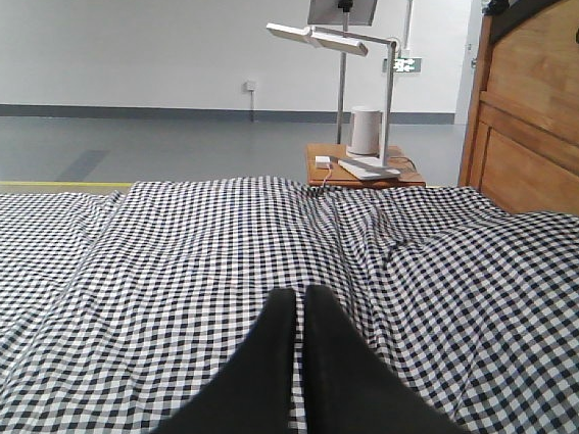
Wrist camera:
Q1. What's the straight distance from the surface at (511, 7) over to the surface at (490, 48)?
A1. 0.16 m

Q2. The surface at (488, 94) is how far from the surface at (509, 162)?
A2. 0.25 m

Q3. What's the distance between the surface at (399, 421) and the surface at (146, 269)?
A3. 0.96 m

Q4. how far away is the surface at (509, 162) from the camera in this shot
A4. 1.35 m

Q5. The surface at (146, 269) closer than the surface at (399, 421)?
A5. nope

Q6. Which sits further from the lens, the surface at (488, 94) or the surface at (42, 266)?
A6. the surface at (488, 94)

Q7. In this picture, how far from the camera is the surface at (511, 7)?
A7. 1.30 m

